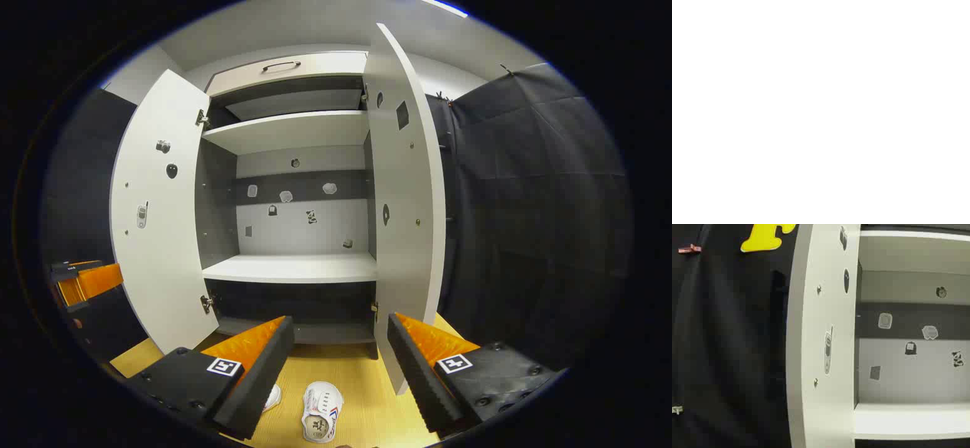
How far does the camera sit from the white shoe cabinet at (938, 418)? [centimetres] 46.4 cm
Is the surface at (821, 410) or the surface at (842, 271) the nearer one? The surface at (821, 410)
For the surface at (910, 386) and the surface at (899, 429), which is farther from the camera? The surface at (910, 386)
At what distance from the camera does the surface at (744, 290) appear? [centimetres] 91.3 cm
